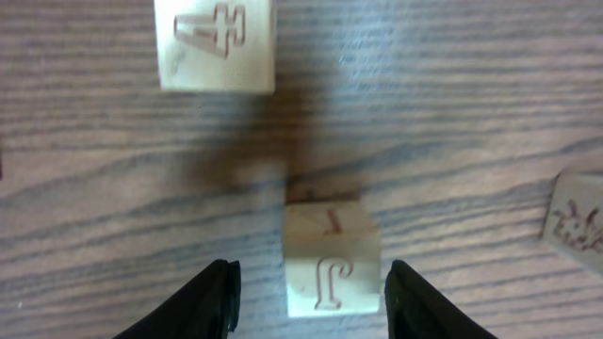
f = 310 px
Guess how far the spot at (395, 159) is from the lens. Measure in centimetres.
11.9
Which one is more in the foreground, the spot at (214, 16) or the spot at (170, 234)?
spot at (214, 16)
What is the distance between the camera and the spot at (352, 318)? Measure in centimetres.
13.7
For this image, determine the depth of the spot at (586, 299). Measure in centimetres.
13.6
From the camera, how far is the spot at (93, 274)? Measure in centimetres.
12.9
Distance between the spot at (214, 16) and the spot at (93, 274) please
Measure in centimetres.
11.9
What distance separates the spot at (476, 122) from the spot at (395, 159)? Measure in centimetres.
3.3
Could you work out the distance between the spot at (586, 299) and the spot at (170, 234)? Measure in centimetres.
18.4
